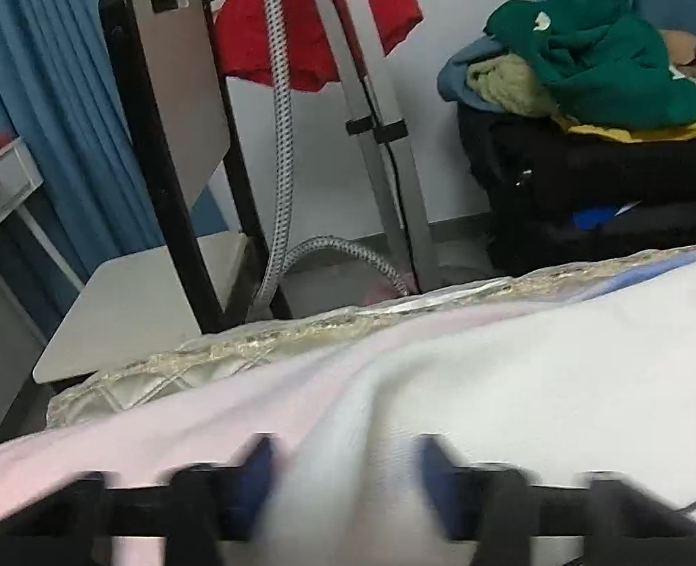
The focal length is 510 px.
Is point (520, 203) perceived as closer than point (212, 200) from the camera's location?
Yes

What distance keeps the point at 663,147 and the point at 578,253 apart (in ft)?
0.868

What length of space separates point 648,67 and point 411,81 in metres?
0.653

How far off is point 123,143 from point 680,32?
1.576 m

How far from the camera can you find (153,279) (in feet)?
3.215

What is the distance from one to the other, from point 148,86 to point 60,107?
0.997 meters

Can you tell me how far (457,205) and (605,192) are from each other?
2.239 feet

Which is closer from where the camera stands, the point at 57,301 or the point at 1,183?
the point at 1,183

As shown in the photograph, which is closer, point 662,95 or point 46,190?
point 662,95

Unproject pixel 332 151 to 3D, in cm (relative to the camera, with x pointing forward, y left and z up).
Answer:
(137.5, 4.4, 36.4)

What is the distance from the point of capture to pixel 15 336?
1.519m

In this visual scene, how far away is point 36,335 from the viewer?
63.72 inches

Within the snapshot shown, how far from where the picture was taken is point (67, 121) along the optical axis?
1301 millimetres

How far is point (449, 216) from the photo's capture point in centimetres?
151.0

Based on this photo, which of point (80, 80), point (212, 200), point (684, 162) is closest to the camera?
point (684, 162)

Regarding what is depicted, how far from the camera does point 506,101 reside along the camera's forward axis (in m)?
1.000

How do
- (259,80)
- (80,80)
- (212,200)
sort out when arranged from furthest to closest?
(212,200) → (80,80) → (259,80)

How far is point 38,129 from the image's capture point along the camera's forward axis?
4.204 feet

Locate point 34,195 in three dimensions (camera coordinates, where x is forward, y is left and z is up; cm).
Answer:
(135.9, 98.3, 29.3)

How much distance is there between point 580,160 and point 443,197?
679 millimetres

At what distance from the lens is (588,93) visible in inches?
31.75

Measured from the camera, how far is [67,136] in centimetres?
132.2

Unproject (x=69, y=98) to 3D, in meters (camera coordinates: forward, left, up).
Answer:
(1.244, 0.802, 0.551)
